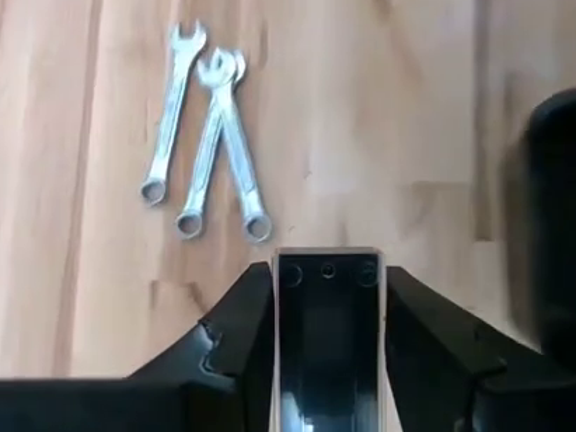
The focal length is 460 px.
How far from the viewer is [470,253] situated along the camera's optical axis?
0.241m

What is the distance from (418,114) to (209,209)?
12.9 cm

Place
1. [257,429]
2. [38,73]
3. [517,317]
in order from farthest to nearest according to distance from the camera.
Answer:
[38,73], [517,317], [257,429]

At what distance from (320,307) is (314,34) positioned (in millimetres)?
210

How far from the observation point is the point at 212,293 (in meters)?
0.253

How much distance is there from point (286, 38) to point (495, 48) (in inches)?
4.64

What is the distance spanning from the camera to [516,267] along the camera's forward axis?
23.9cm

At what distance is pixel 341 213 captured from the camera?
24.9 centimetres

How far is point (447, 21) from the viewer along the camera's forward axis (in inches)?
9.99

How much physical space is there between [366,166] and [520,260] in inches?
3.74

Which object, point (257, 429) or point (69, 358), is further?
point (69, 358)

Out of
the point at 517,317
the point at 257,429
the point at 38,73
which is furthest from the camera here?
the point at 38,73

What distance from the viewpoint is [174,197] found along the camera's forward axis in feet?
0.852

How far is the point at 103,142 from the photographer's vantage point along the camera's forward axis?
0.268 metres

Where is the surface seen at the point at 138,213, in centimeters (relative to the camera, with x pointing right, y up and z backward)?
(-8.7, 0.1, -26.1)

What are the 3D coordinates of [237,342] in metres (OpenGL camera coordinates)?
(-0.007, -0.019, -0.067)

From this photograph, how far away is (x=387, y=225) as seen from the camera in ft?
0.809

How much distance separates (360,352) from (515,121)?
0.204 m

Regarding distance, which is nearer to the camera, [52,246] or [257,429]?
[257,429]

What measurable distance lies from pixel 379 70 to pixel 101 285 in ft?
0.659

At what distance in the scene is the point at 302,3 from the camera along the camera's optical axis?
264 mm

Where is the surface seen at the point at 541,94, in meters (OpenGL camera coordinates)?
(0.138, 0.066, -0.244)
